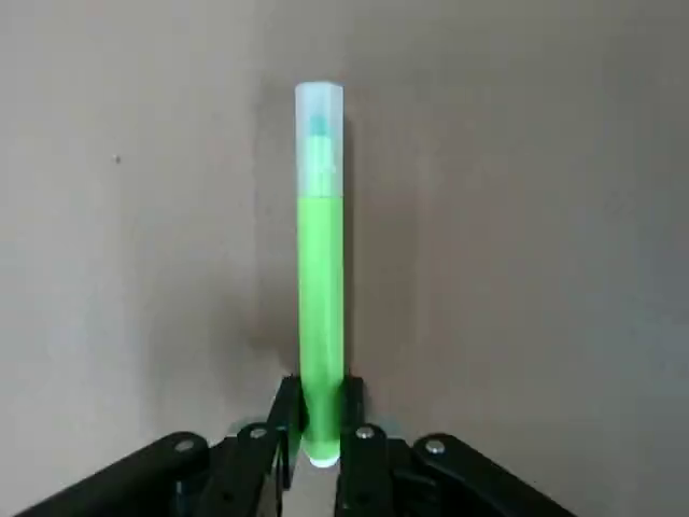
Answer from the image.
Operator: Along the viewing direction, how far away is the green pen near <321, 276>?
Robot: 13.3 cm.
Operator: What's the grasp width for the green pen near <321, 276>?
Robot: 1.5 cm.
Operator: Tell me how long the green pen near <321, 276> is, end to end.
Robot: 12.6 cm.
